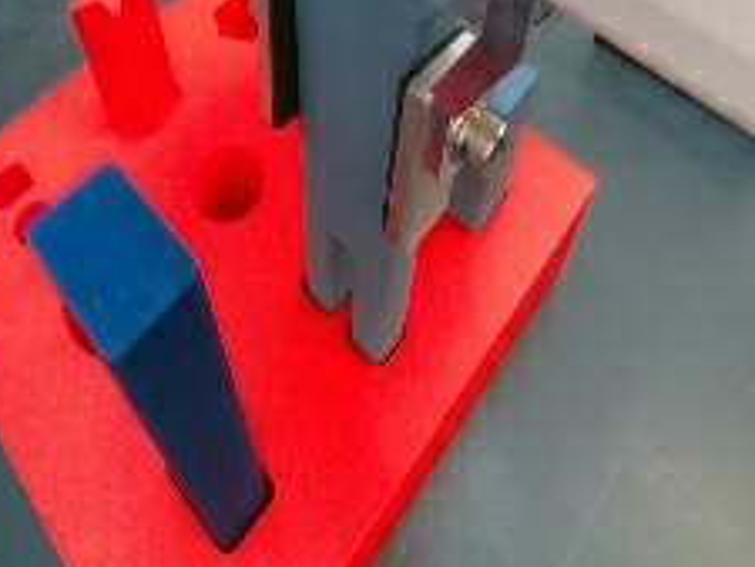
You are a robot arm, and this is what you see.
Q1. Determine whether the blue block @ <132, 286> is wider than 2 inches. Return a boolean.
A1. false

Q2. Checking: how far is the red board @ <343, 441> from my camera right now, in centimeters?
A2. around 18.5 centimeters

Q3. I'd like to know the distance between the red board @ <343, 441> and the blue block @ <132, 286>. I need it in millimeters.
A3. around 109 millimeters

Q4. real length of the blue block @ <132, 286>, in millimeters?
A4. around 101 millimeters

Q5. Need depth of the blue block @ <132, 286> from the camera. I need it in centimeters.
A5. around 9.4 centimeters

